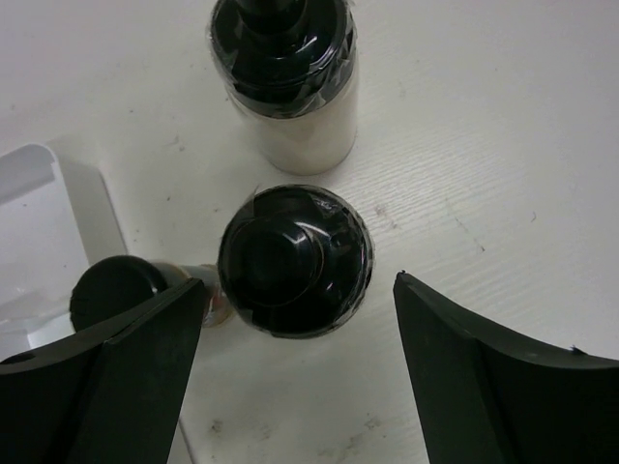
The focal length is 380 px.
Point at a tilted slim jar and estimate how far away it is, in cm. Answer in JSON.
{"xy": [117, 291], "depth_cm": 14.6}
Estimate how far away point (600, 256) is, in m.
0.231
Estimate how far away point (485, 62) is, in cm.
25.1
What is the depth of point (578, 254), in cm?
23.2
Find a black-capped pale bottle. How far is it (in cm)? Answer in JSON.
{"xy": [291, 78], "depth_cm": 14.6}
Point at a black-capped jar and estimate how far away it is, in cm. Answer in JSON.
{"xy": [295, 262], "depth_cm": 10.4}
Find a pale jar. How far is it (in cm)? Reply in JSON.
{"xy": [295, 97], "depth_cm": 15.2}
